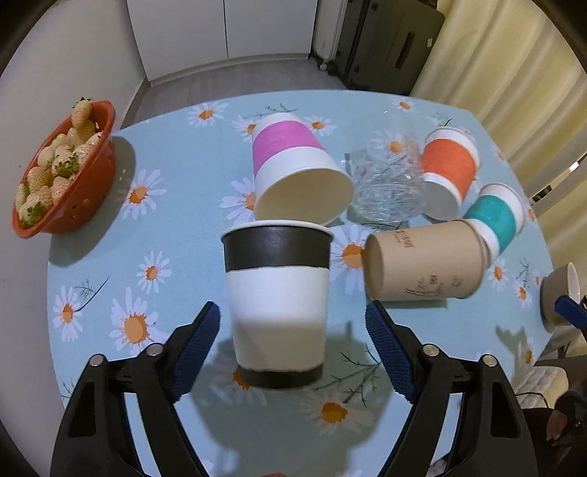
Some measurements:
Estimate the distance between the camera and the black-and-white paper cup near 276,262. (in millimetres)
About 104 mm
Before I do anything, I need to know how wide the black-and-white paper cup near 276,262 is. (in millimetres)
About 52 mm
